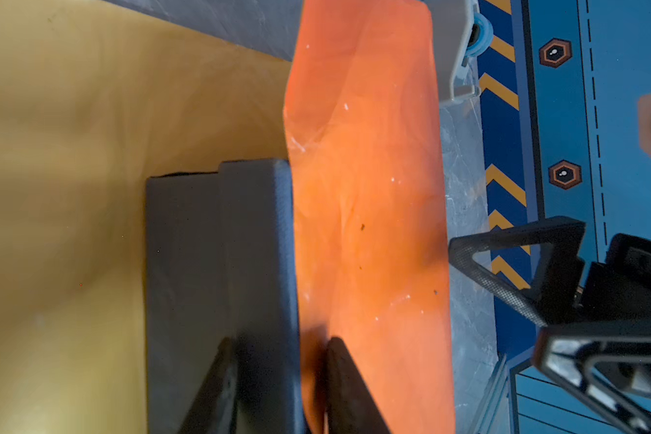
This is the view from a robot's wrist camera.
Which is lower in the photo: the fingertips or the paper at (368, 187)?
The fingertips.

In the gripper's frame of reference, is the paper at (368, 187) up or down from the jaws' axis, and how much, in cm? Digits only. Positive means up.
3.1

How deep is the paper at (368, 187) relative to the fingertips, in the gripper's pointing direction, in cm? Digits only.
3.9

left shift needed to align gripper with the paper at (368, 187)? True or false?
False.

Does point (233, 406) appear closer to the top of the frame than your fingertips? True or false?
False.

